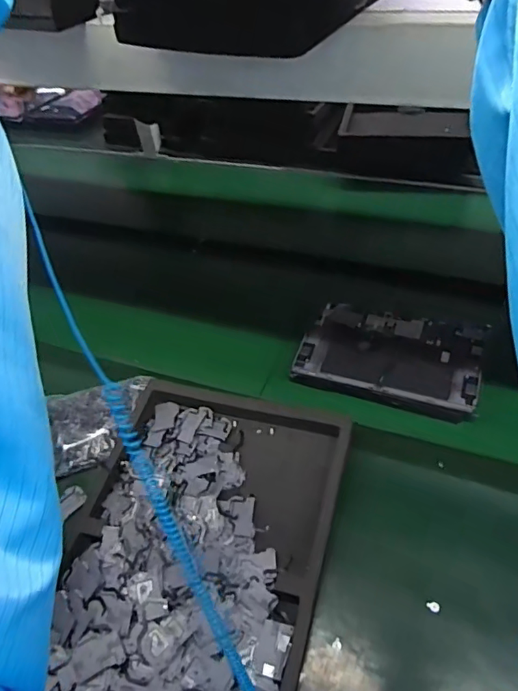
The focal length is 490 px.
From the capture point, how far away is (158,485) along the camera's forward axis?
0.576 meters

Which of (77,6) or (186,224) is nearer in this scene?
(77,6)

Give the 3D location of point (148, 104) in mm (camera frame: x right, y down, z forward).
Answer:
(-261, -567, 1185)

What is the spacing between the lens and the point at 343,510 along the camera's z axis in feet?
1.866

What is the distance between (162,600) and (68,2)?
533mm

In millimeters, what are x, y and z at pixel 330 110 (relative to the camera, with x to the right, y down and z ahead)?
(156, -509, 1094)

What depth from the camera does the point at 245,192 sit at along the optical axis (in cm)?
119.1

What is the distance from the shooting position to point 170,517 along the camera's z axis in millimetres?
546

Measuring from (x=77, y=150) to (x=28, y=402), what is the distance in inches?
55.03

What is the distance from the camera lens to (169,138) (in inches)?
49.10

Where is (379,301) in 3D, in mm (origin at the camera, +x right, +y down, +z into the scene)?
(195, -70, 793)

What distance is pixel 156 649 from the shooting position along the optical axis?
0.458m

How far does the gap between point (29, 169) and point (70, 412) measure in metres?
0.975

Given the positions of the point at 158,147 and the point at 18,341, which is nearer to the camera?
the point at 18,341

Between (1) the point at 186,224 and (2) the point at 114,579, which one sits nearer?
(2) the point at 114,579

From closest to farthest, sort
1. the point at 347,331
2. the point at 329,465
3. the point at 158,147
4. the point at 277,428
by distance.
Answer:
the point at 329,465, the point at 277,428, the point at 347,331, the point at 158,147

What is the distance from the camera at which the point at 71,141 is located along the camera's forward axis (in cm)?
143.1

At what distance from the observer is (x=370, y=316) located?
0.761 m

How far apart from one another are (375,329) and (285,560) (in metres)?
0.369

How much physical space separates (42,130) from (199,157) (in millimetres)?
528

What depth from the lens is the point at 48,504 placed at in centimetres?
21.0

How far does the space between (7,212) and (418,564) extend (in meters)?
0.505

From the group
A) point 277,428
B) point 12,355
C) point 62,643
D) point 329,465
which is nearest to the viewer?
point 12,355
